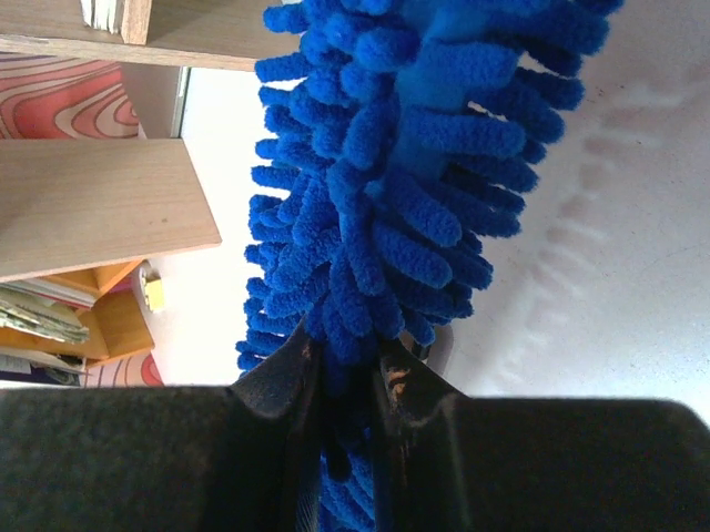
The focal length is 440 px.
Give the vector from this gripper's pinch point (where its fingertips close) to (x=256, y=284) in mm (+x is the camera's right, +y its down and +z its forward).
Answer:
(-34, -12, 10)

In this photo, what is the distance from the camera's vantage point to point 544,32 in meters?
0.09

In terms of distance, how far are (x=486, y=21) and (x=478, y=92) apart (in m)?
0.01

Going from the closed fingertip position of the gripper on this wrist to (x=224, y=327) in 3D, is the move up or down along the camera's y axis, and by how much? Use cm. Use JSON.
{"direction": "down", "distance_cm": 5.4}

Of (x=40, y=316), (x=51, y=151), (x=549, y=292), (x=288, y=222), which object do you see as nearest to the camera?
(x=288, y=222)

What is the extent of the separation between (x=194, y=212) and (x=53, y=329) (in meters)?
0.31

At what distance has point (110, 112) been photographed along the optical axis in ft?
2.26

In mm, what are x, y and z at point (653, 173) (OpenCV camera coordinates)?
(113, -37, 165)

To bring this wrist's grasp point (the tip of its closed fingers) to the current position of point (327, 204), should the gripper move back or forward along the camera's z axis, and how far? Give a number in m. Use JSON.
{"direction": "back", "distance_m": 0.037}

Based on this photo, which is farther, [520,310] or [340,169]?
[520,310]

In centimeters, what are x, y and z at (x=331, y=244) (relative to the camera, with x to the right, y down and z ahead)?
(-0.6, -0.7, 11.1)

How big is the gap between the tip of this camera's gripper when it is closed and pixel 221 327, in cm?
44.1

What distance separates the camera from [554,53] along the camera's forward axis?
0.10m

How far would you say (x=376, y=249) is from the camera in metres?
0.11

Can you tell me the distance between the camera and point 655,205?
166 mm

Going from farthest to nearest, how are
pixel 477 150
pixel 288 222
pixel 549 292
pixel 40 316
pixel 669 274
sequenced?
pixel 40 316 → pixel 549 292 → pixel 669 274 → pixel 288 222 → pixel 477 150

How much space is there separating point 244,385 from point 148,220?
0.44 metres

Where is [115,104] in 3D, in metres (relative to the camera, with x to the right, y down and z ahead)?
(-0.374, -0.261, 0.684)

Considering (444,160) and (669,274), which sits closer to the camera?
(444,160)

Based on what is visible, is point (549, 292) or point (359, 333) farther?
point (549, 292)

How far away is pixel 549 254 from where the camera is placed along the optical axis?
0.665 feet

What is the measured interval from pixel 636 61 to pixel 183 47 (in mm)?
231

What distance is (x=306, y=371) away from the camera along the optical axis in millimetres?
92

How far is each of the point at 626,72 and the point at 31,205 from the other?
47.9 centimetres

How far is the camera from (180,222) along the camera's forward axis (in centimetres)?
48.5

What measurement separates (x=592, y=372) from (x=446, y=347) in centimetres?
8.3

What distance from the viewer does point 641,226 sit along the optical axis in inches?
6.75
